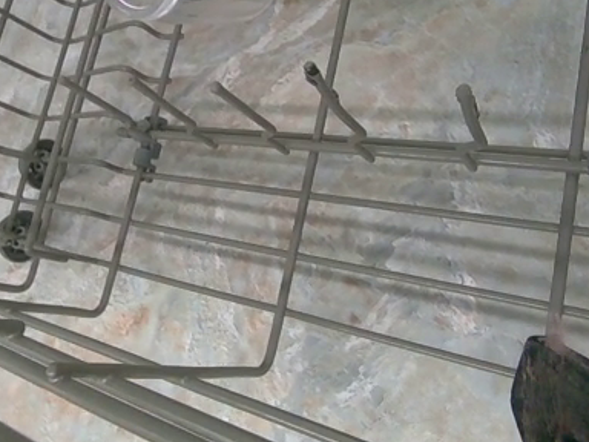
* **fingertips to the dish rack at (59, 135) along approach axis:** 31.0 centimetres
* **the dish rack left/right of gripper:** Left
